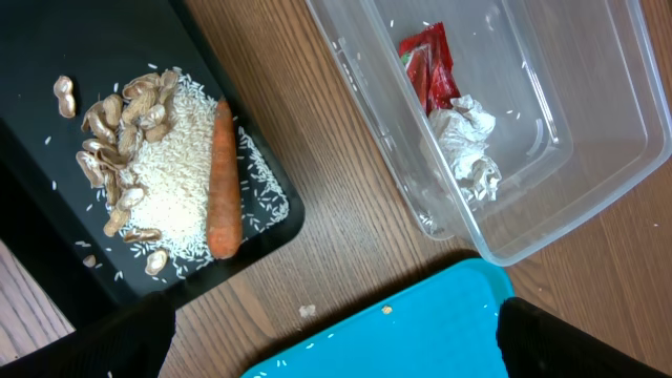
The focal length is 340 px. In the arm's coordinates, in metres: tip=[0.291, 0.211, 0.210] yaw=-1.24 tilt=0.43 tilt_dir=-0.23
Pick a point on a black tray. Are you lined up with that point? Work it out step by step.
Black tray: pixel (89, 40)
Spot straight below the gripper: (279, 206)
Gap right in the image: about -0.141 m
Gap up in the image: about 0.130 m
Image right, in the arm's axes = (cos(yaw), sin(yaw)) = (cos(-1.24), sin(-1.24)) = (0.325, -0.946)
Image up, in the arm's axes = (-sin(yaw), cos(yaw)) = (0.946, 0.325)
Move = gap right * image right + gap up * image up = -0.141 * (0.325, -0.946) + 0.130 * (0.946, 0.325) = (0.077, 0.176) m
Target = tip + move = (0.291, 0.211) + (0.077, 0.176) = (0.368, 0.387) m
Length of the move = sqrt(0.077^2 + 0.176^2) = 0.192 m
Lined up (within 0.02 m)? 0.192 >= 0.02, so no
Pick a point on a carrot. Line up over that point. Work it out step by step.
Carrot: pixel (225, 224)
Spot straight below the gripper: (279, 206)
Gap right in the image: about -0.044 m
Gap up in the image: about -0.009 m
Image right, in the arm's axes = (cos(yaw), sin(yaw)) = (cos(-1.24), sin(-1.24)) = (0.325, -0.946)
Image up, in the arm's axes = (-sin(yaw), cos(yaw)) = (0.946, 0.325)
Move = gap right * image right + gap up * image up = -0.044 * (0.325, -0.946) + (-0.009) * (0.946, 0.325) = (-0.023, 0.039) m
Target = tip + move = (0.291, 0.211) + (-0.023, 0.039) = (0.268, 0.250) m
Length of the move = sqrt((-0.023)^2 + 0.039^2) = 0.045 m
Already lined up (within 0.02 m)? 0.045 >= 0.02, so no
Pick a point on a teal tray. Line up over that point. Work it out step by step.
Teal tray: pixel (427, 340)
Spot straight below the gripper: (279, 206)
Gap right in the image: about 0.151 m
Gap up in the image: about -0.146 m
Image right, in the arm's axes = (cos(yaw), sin(yaw)) = (cos(-1.24), sin(-1.24)) = (0.325, -0.946)
Image up, in the arm's axes = (-sin(yaw), cos(yaw)) = (0.946, 0.325)
Move = gap right * image right + gap up * image up = 0.151 * (0.325, -0.946) + (-0.146) * (0.946, 0.325) = (-0.089, -0.190) m
Target = tip + move = (0.291, 0.211) + (-0.089, -0.190) = (0.202, 0.021) m
Length of the move = sqrt((-0.089)^2 + (-0.190)^2) = 0.210 m
Already lined up (within 0.02 m)? 0.210 >= 0.02, so no
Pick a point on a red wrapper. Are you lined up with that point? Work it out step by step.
Red wrapper: pixel (423, 48)
Spot straight below the gripper: (279, 206)
Gap right in the image: about 0.121 m
Gap up in the image: about 0.136 m
Image right, in the arm's axes = (cos(yaw), sin(yaw)) = (cos(-1.24), sin(-1.24)) = (0.325, -0.946)
Image up, in the arm's axes = (-sin(yaw), cos(yaw)) = (0.946, 0.325)
Move = gap right * image right + gap up * image up = 0.121 * (0.325, -0.946) + 0.136 * (0.946, 0.325) = (0.168, -0.070) m
Target = tip + move = (0.291, 0.211) + (0.168, -0.070) = (0.459, 0.141) m
Length of the move = sqrt(0.168^2 + (-0.070)^2) = 0.182 m
Lined up (within 0.02 m)? 0.182 >= 0.02, so no
